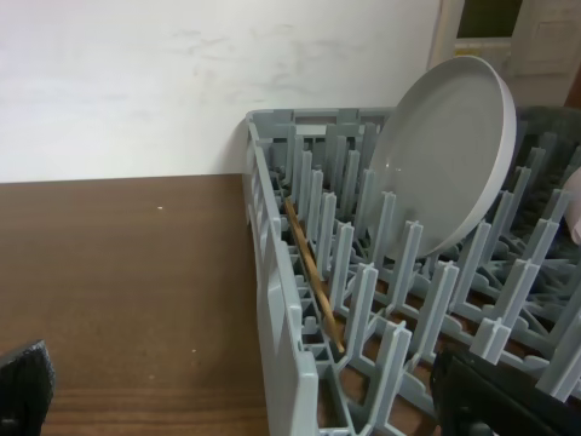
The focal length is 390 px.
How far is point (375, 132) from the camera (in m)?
0.582
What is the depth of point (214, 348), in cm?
31.8
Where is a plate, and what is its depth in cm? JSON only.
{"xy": [448, 137], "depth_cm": 35.3}
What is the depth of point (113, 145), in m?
0.590
